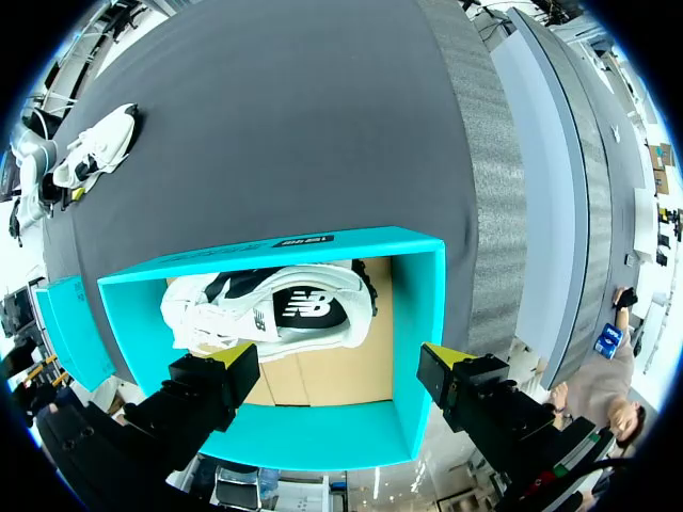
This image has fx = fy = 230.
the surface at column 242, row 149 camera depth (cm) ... 26
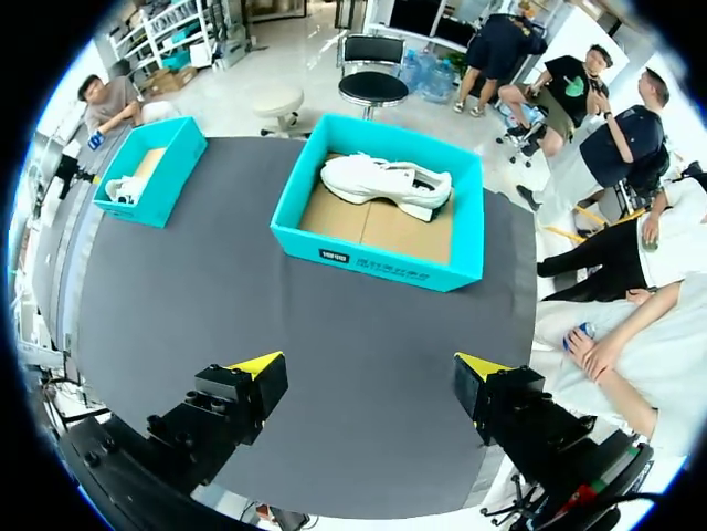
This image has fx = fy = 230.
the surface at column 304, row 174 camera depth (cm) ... 42
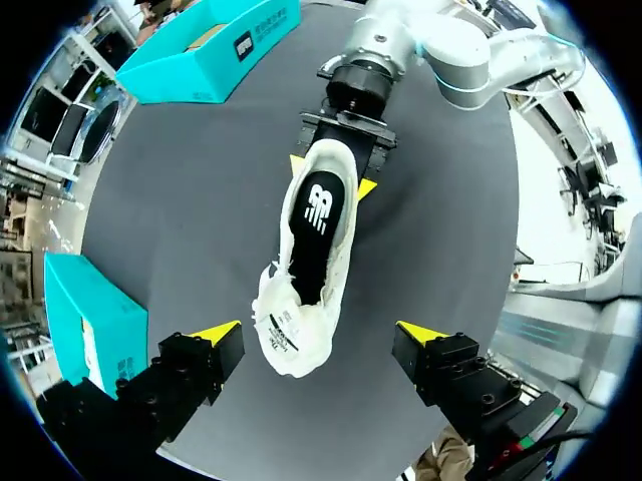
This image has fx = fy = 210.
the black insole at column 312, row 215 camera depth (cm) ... 26
